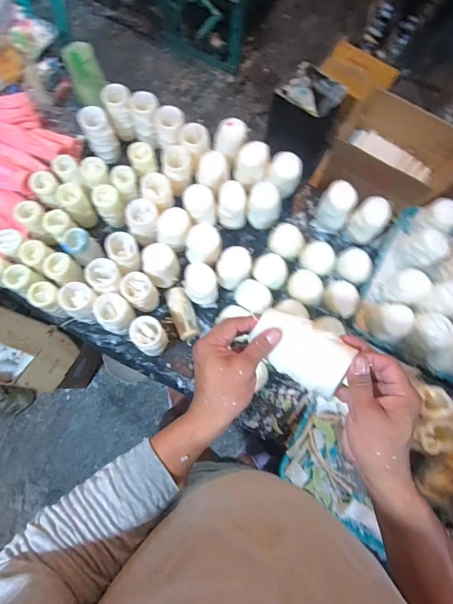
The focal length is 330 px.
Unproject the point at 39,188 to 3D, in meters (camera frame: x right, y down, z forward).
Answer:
(-0.389, -0.236, 0.676)

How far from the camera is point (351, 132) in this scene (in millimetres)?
1260

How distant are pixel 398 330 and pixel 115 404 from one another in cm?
109.7

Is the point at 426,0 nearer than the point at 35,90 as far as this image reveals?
No

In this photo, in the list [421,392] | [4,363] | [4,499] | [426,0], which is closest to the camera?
[421,392]

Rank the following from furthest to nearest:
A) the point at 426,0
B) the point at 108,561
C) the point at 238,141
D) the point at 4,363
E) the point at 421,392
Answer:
the point at 426,0
the point at 4,363
the point at 238,141
the point at 421,392
the point at 108,561

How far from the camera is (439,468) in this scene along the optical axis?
0.590m

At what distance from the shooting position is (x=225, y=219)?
28.31 inches

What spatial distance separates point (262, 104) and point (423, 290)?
143.6cm

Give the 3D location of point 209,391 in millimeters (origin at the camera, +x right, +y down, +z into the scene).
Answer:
(-18, 96, 347)

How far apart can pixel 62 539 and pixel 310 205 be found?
2.473 ft

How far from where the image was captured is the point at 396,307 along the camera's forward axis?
63.7cm

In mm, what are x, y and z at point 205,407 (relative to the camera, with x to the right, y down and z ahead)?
(-23, 112, 346)

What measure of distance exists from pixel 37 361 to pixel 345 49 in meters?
1.889

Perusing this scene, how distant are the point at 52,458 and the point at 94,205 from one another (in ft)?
3.517

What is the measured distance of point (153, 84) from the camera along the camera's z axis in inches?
70.68

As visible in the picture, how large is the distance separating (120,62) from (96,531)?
2.205m

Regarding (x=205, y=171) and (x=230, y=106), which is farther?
(x=230, y=106)

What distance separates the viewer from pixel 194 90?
1808 millimetres

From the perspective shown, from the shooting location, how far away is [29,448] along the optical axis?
1256mm

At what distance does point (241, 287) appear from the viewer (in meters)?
0.689

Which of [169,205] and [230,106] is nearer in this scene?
[169,205]

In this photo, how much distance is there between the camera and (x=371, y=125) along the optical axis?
4.030 ft
